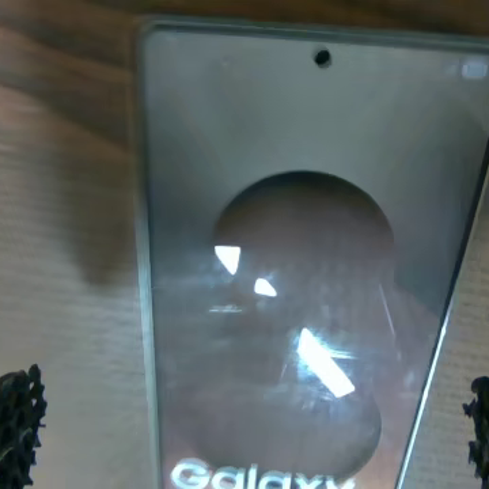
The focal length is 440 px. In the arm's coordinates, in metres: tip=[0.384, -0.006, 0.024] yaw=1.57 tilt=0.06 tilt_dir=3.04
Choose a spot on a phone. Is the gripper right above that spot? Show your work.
Phone: pixel (319, 136)
Spot straight below the gripper: (263, 322)
Error right in the picture ~ 0.013 m
Error up in the picture ~ 0.052 m
Picture right, in the arm's axes = (cos(yaw), sin(yaw)) = (cos(1.57), sin(1.57)) = (0.001, 1.000)
Picture up, in the arm's axes = (-sin(yaw), cos(yaw)) = (-1.000, 0.001)
Move = error right * picture right + error up * picture up = 0.013 * (0.001, 1.000) + 0.052 * (-1.000, 0.001) = (-0.052, 0.013) m
New position = tip + move = (0.384, -0.006) + (-0.052, 0.013) = (0.332, 0.007) m
Length of the move = sqrt((-0.052)**2 + 0.013**2) = 0.054 m
Lined up (within 0.02 m)? 0.054 >= 0.02, so no
